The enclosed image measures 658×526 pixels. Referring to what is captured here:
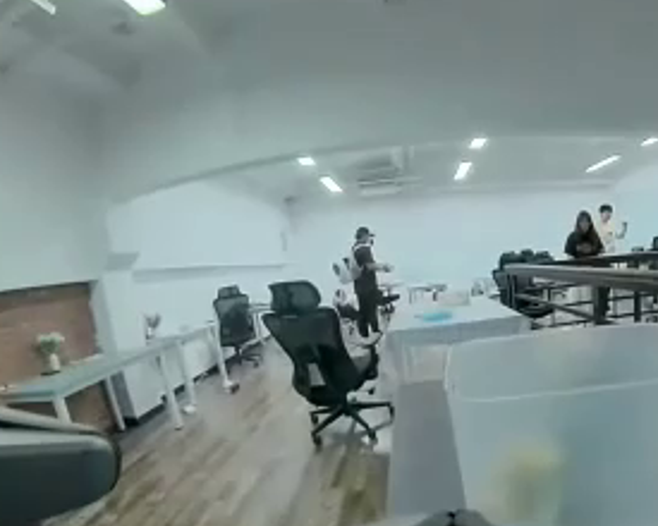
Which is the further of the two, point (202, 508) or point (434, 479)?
point (202, 508)

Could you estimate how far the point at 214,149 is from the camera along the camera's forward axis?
3.206m

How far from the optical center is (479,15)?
2472mm

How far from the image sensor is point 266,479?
198.9 cm

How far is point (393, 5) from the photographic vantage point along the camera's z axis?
8.660ft

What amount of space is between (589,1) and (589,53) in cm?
46.2

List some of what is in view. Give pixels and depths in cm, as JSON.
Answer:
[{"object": "basket", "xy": [587, 426], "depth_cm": 26.1}]

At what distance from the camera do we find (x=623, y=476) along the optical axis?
9.71 inches

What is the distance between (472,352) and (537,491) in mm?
242

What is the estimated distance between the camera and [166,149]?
3325 mm

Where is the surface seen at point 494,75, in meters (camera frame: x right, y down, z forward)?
(1.174, -1.528, 2.534)

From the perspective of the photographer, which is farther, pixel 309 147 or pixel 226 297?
pixel 226 297

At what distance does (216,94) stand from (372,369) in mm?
2573

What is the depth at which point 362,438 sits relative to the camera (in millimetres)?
2254

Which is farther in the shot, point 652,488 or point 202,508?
point 202,508

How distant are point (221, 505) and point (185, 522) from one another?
0.212 meters

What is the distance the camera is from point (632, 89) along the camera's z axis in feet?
7.257

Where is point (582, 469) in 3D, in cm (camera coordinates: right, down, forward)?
(24.6, 21.1, 26.5)
